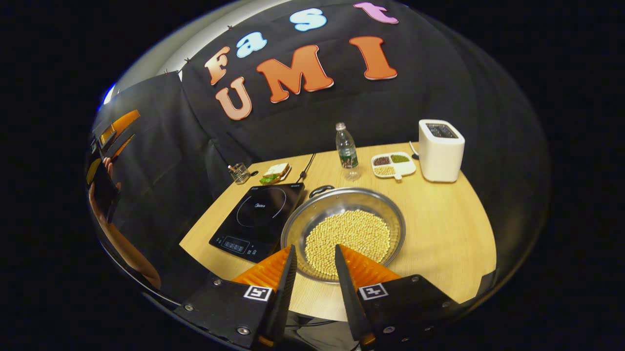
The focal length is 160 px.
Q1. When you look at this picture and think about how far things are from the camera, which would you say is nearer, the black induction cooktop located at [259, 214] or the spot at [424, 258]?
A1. The spot at [424, 258] is closer.

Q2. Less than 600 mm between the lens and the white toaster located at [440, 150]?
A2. yes

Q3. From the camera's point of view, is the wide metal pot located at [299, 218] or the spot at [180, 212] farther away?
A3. The more distant is the spot at [180, 212].

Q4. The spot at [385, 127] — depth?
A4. It's about 669 mm away.

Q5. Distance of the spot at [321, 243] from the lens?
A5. I'd say 368 mm.

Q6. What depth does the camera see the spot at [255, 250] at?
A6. 377 mm or so.

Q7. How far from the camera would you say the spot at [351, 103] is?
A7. It's roughly 635 mm from the lens.

